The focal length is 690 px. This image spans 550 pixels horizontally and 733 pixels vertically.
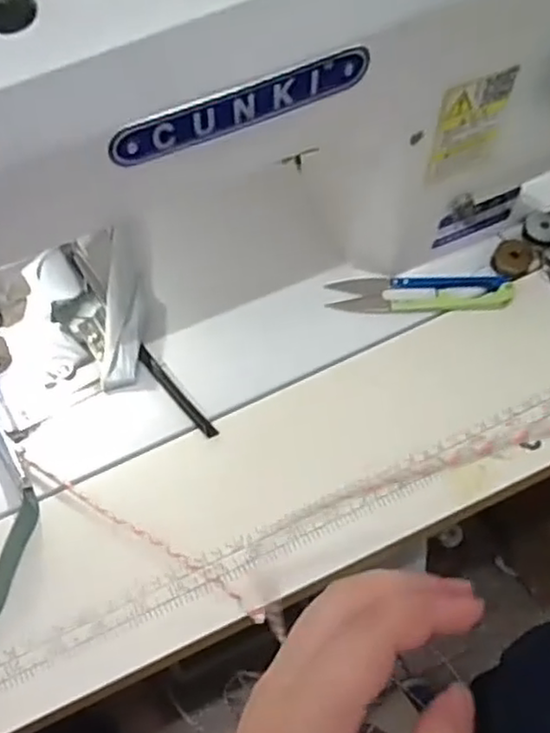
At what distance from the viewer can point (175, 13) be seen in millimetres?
285

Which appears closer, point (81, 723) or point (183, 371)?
point (183, 371)

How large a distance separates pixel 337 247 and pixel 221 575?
23.4 centimetres

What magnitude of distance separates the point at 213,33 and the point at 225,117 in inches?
1.34

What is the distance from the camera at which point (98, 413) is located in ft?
1.456

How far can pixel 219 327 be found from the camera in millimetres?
484

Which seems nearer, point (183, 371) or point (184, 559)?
point (184, 559)

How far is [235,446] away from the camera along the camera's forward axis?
17.14 inches

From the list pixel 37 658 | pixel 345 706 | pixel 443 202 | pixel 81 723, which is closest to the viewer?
pixel 345 706

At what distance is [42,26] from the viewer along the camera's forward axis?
282mm

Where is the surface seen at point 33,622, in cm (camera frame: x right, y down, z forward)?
(-14.1, 14.9, 37.6)

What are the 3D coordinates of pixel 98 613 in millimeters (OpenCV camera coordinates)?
(-103, 143, 377)

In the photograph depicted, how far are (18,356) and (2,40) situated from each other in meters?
0.210

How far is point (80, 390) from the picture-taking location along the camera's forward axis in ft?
1.480

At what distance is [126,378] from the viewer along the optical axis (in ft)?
1.466

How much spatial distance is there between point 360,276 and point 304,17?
20.9 centimetres

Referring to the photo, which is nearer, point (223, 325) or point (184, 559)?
point (184, 559)

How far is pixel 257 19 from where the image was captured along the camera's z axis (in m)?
0.297

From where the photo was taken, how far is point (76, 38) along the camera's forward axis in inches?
10.95

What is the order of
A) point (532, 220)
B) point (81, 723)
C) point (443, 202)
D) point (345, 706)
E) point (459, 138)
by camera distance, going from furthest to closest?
1. point (81, 723)
2. point (532, 220)
3. point (443, 202)
4. point (459, 138)
5. point (345, 706)

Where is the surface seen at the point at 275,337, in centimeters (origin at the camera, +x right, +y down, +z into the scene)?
(-0.1, -1.6, 47.4)

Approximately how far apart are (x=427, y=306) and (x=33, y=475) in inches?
10.90

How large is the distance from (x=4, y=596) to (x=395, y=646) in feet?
0.842
